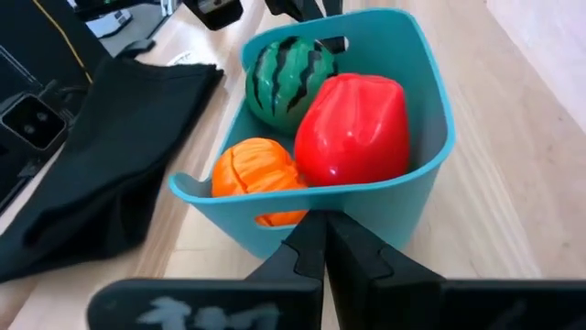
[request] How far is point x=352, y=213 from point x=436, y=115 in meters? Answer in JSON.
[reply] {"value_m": 0.053}
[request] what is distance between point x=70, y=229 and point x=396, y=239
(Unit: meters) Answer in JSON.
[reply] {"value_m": 0.171}
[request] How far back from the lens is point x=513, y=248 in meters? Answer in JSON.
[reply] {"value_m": 0.129}
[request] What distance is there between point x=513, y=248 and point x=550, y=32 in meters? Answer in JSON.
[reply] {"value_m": 0.186}
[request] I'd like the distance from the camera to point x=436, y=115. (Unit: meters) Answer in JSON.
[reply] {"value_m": 0.115}
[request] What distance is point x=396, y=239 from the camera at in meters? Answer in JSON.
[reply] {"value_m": 0.122}
